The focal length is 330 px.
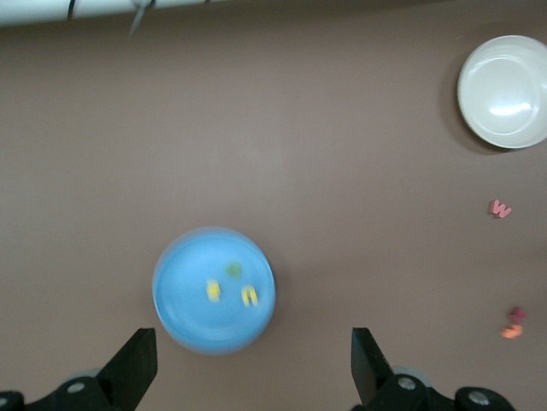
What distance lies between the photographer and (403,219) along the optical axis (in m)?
0.589

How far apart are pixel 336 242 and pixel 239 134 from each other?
0.824 ft

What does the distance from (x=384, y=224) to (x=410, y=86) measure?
249 mm

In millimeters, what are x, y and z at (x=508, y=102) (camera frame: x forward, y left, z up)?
(587, -416, 191)

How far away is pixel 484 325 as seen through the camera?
0.601 m

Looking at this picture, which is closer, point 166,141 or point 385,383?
point 385,383

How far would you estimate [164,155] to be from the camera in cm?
56.1

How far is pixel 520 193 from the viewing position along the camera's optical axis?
0.602m

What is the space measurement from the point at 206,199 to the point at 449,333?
497 millimetres

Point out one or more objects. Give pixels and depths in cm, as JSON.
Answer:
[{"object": "blue plate", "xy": [214, 290], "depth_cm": 56.4}]

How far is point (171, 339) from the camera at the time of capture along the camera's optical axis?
567 mm

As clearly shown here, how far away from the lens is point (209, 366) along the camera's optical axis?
0.572 metres

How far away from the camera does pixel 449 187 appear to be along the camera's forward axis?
593mm

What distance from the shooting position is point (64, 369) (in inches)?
21.88

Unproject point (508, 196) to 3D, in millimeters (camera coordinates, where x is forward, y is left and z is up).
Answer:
(600, -426, 23)

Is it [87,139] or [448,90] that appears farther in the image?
[448,90]

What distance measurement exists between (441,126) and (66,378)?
2.575 ft
